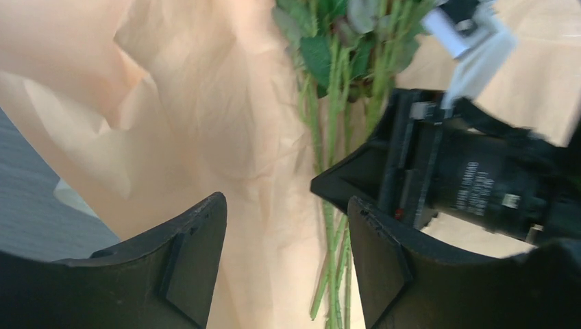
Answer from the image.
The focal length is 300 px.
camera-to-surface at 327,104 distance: 29.4 centimetres
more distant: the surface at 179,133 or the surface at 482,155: the surface at 179,133
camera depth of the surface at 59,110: 28.8 centimetres
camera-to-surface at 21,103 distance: 28.6 centimetres
